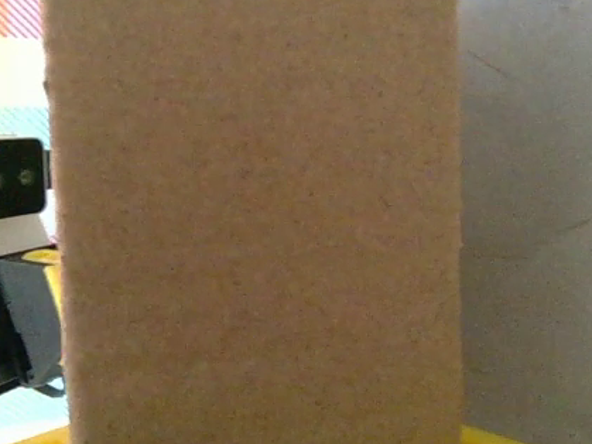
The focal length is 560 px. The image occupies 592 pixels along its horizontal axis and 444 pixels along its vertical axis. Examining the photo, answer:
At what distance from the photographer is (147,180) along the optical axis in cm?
6.0

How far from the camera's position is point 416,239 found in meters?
0.065

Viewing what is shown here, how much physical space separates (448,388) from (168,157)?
42 mm

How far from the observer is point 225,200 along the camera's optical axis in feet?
0.200

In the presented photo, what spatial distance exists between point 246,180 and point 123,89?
1.7cm

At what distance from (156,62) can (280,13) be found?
15 millimetres

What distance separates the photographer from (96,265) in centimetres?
5.9

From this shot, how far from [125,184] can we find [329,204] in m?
0.023

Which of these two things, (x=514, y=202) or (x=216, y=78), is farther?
(x=514, y=202)

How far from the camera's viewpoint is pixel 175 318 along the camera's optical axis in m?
0.060

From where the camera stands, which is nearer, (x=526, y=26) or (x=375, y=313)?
(x=375, y=313)

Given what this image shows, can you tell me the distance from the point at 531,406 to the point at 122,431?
84 mm

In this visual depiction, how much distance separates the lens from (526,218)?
0.361ft

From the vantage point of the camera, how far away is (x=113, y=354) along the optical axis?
6.0cm

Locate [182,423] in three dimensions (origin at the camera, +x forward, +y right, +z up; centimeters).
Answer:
(6.1, -1.3, -2.3)

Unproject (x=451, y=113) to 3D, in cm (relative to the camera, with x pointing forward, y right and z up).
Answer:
(6.5, 1.8, 1.2)

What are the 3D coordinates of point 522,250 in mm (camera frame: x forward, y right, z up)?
(111, 44, -6)

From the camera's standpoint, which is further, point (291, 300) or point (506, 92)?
point (506, 92)

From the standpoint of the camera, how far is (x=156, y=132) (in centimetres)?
6.0

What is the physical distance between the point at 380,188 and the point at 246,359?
25 millimetres

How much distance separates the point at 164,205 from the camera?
60mm
